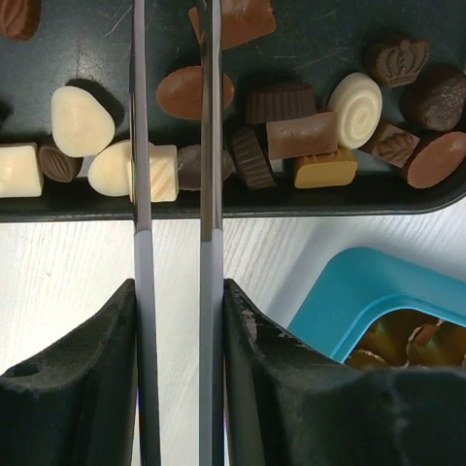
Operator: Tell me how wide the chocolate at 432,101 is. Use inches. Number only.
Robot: 1.1
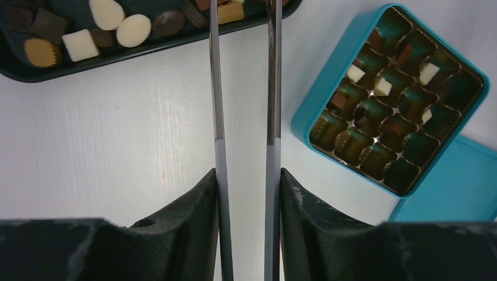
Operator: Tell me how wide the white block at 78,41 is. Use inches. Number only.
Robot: 1.1
